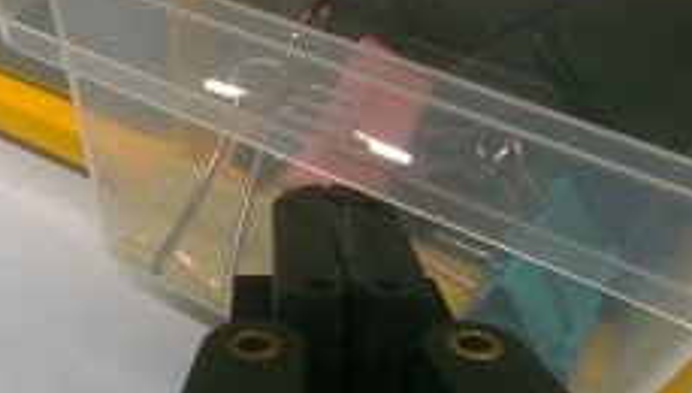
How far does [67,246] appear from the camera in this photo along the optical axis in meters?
0.189

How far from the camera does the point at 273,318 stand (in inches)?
3.31

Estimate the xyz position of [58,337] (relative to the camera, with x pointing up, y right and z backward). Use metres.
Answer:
(-0.038, -0.077, -0.167)

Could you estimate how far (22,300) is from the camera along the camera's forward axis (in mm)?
173

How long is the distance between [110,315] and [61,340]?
0.014m

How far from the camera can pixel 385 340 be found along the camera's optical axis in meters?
0.079

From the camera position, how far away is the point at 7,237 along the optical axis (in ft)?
0.615

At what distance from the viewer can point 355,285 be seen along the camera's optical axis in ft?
0.269

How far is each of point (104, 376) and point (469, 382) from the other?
0.402 feet

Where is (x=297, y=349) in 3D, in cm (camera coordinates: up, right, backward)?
(-1.7, -0.5, -7.1)

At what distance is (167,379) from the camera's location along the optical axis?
0.537 feet

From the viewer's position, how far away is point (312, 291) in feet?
0.259

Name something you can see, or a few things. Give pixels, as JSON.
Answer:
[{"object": "clear drawer", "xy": [421, 164]}]
